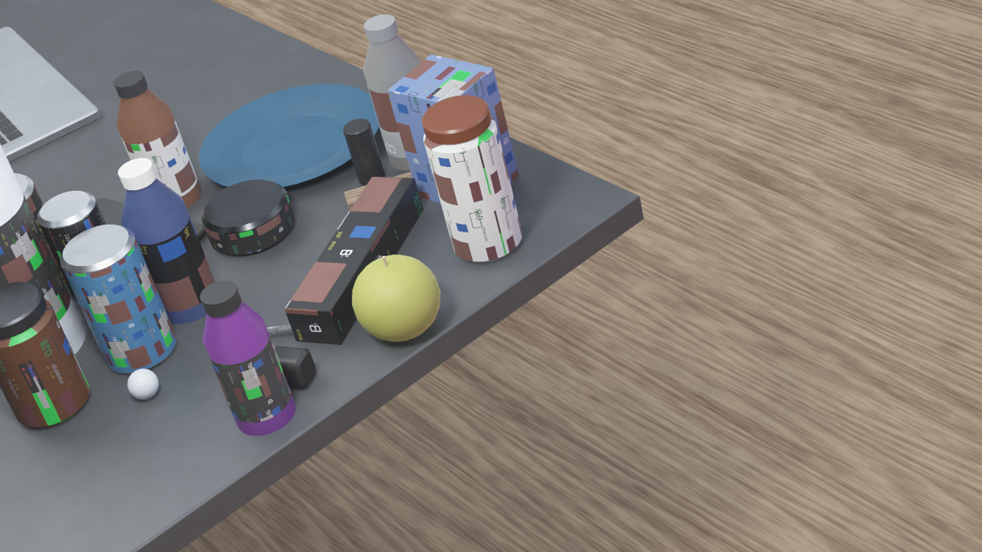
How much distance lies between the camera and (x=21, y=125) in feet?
6.051

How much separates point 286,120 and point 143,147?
7.44 inches

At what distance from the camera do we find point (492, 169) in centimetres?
142.5

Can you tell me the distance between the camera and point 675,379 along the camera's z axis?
7.546ft

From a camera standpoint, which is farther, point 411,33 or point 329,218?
point 411,33

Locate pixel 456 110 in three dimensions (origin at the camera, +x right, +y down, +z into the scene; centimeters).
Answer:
(-3.0, -14.2, 141.8)

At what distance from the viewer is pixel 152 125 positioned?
1.598m

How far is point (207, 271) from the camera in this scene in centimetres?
149.8

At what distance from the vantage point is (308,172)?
5.384ft

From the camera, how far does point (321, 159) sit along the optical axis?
5.482 ft

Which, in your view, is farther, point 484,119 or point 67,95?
point 67,95

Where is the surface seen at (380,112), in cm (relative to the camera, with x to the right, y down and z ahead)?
(-10.6, -15.8, 159.4)

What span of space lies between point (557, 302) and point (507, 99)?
61.8 cm

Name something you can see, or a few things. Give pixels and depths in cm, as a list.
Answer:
- jar (471, 178): 141.9 cm

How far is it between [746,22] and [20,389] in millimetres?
1936

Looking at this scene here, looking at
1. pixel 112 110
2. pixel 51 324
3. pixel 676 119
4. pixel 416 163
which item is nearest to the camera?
pixel 51 324

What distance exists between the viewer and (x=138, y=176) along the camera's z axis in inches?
55.99
